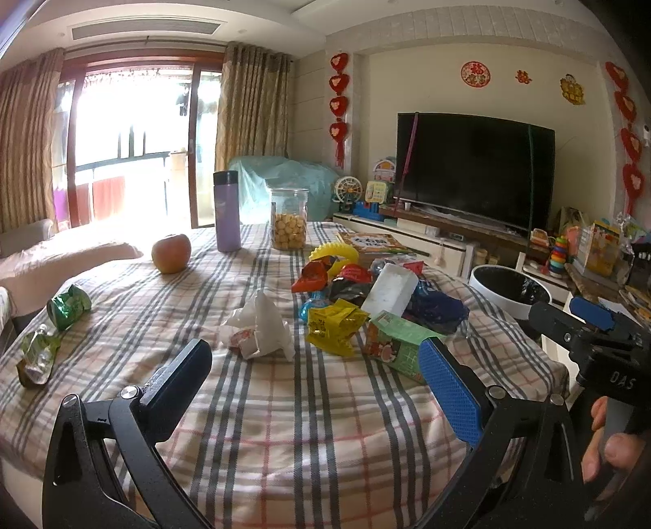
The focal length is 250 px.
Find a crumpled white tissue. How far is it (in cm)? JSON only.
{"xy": [263, 325], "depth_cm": 25.1}
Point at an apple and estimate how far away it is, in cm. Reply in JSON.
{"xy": [170, 252], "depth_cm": 45.2}
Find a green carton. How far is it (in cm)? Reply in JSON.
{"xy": [393, 341], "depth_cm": 25.4}
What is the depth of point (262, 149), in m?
2.627
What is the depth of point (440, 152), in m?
1.481
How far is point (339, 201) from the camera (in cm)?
212.8
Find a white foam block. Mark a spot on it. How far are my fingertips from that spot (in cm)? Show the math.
Where the fingertips would meet: at (312, 333), depth ~ 13.1 cm
White foam block: at (391, 291), depth ~ 31.2 cm
Ahead = object depth - fingertip depth = 31.2 - 13.1 = 18.1 cm
Right of the fingertips ~ 10.0 cm
Down from the fingertips ~ -0.4 cm
Distance = sqrt(ahead**2 + right**2 + down**2) = sqrt(18.1**2 + 10.0**2 + (-0.4)**2) = 20.7 cm
